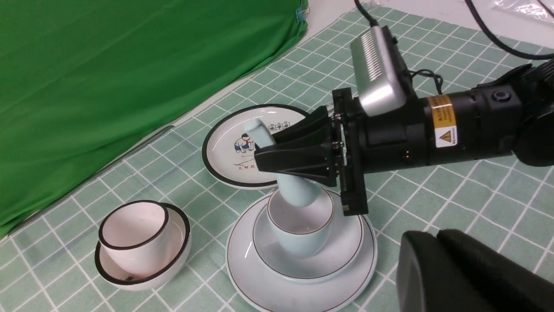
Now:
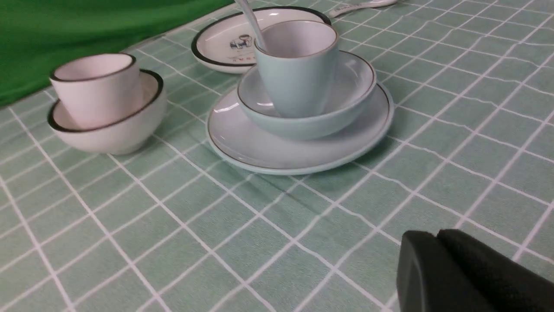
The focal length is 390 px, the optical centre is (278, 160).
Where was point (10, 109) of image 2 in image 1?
[44, 219]
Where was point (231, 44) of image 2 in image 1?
[235, 146]
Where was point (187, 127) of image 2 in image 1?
[207, 249]
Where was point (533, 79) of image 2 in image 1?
[488, 208]
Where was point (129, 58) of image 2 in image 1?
[162, 211]
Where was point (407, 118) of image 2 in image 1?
[388, 248]
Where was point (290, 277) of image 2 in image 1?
out of view
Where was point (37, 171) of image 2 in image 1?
[83, 295]
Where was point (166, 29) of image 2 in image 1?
[173, 119]
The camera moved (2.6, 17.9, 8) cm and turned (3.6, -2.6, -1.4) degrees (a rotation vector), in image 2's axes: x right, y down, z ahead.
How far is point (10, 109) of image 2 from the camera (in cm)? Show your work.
Match in image 1: (44, 219)
Lens distortion: small
With the camera's turn undone = (44, 219) rotated by (-3.6, 2.6, 1.4) degrees = (63, 237)
Shift in y = 237 - 109 = 128 px
Pixels from centre = 237 - 160 = 77 px
Depth = (focal length · move down - pixels from centre · move ahead) / shift = (390 · 17.9 - 77 · 8) / 128 = (6981 - 616) / 128 = 6365 / 128 = 49.7 cm
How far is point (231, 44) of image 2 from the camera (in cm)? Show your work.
Match in image 1: (235, 146)
Lens distortion: small
With the camera's turn undone = (235, 146) rotated by (-3.6, 2.6, 1.4) degrees = (253, 170)
Shift in y = 170 - 44 = 126 px
Pixels from centre = 170 - 160 = 10 px
Depth = (focal length · move down - pixels from centre · move ahead) / shift = (390 · 17.9 - 10 · 8) / 126 = (6981 - 80) / 126 = 6901 / 126 = 54.8 cm
